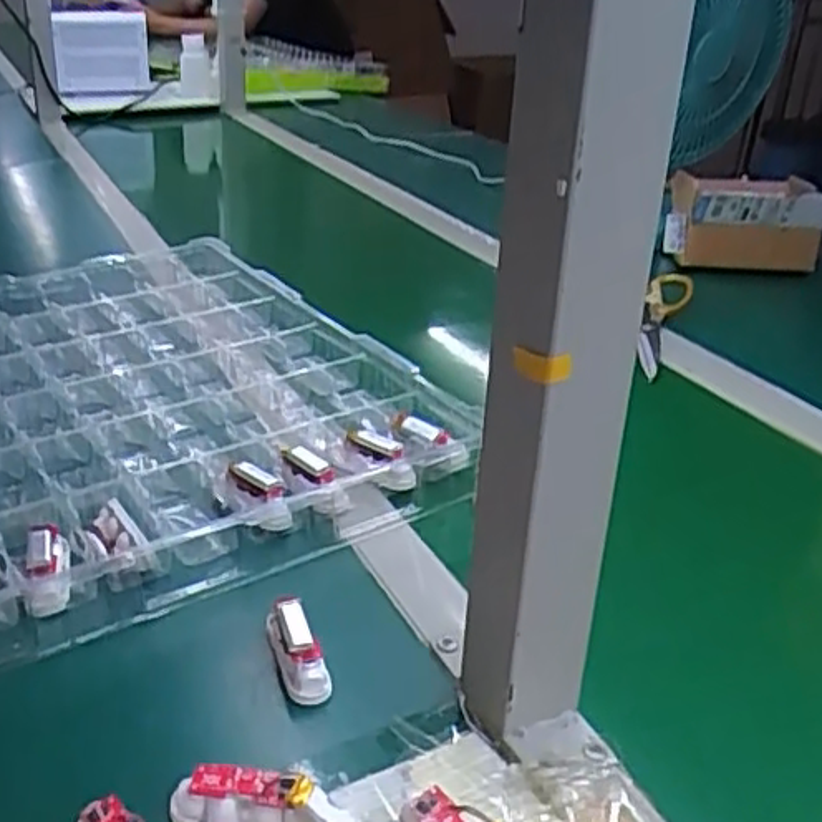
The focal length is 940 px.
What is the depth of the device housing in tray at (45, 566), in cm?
51.6
